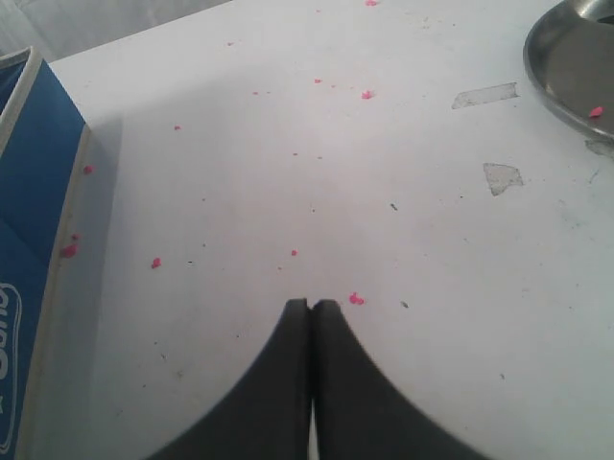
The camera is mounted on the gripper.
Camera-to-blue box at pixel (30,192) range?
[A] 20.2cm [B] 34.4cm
[B] 34.4cm
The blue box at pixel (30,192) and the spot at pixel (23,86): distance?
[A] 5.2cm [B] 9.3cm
[B] 9.3cm
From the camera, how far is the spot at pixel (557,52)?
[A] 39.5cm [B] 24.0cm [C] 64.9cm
[A] 39.5cm
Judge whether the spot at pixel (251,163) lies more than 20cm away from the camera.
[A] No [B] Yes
[B] Yes
